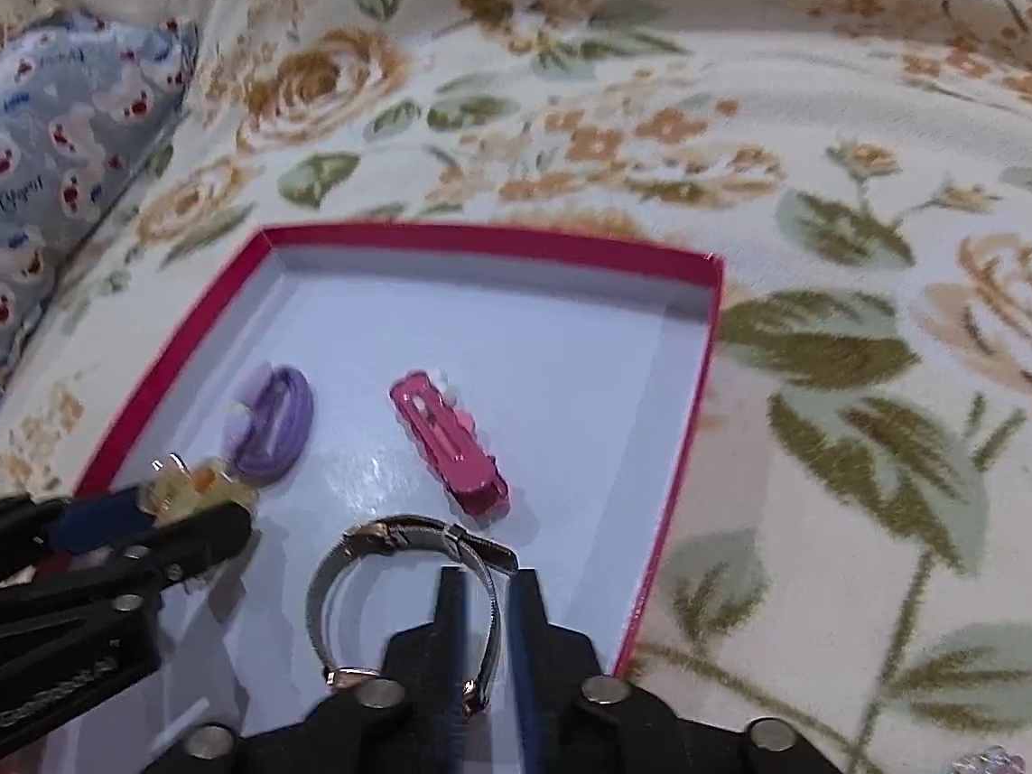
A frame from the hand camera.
Q1. If the robot shifts sideways to the camera's left, does it go away from or toward the blue bear-print pillow near (33,156)? Return JSON.
A1. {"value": "toward"}

Q2. Stitching this image onto the right end of a panorama, would the blue bear-print pillow near (33,156) sit nearer the stitch line than the far edge? Return JSON.
A2. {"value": "yes"}

